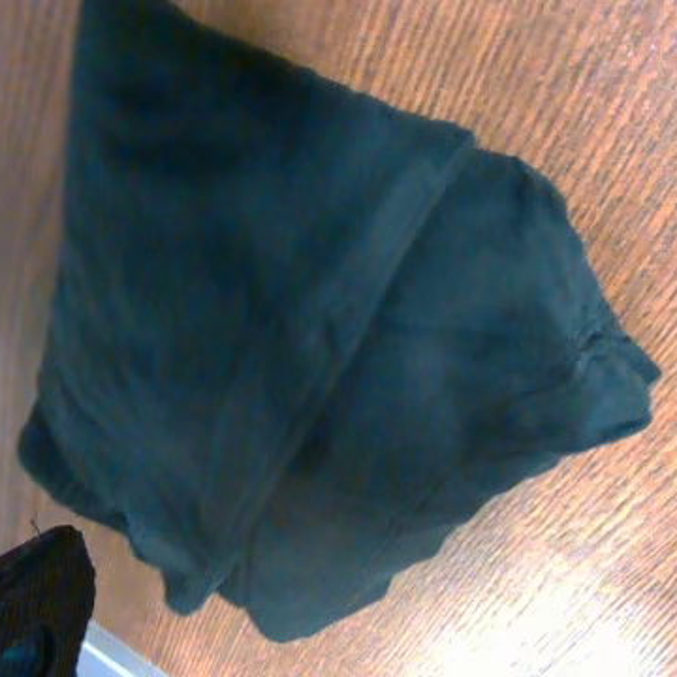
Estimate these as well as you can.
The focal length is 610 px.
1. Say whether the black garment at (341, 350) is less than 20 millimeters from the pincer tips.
no
